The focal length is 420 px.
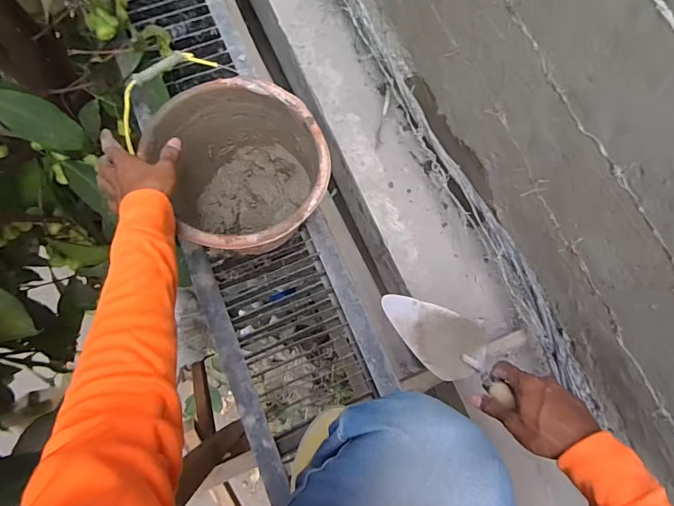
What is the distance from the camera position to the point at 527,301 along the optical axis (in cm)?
77.6

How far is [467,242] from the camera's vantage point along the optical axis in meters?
0.931

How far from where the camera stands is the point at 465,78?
74.1 centimetres

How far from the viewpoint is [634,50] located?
0.470 metres

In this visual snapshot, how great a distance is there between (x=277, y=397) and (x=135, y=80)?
562mm

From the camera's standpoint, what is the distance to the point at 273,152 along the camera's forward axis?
2.497 ft

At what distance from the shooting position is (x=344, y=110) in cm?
101.2

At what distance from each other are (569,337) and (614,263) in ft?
0.779

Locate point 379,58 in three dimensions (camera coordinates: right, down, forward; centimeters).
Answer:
(9.4, -43.6, 96.0)

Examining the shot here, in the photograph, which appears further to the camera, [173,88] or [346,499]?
[173,88]

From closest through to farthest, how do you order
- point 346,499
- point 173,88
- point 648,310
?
point 346,499
point 648,310
point 173,88

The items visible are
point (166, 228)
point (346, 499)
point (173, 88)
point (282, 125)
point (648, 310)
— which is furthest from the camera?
point (173, 88)

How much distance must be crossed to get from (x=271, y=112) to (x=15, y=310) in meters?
0.452

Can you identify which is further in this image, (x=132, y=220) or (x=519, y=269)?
(x=519, y=269)

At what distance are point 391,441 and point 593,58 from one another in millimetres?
501

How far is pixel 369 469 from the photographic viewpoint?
29.4 cm

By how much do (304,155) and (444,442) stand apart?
0.538 metres

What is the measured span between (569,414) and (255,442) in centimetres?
45.9

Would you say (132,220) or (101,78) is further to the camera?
(101,78)

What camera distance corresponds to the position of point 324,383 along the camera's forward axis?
78.1 centimetres

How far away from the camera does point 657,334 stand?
1.943 feet

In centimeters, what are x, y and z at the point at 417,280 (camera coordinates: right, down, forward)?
(17.3, 5.9, 91.7)

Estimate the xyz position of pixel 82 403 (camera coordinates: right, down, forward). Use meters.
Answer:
(-0.211, 0.125, 0.344)
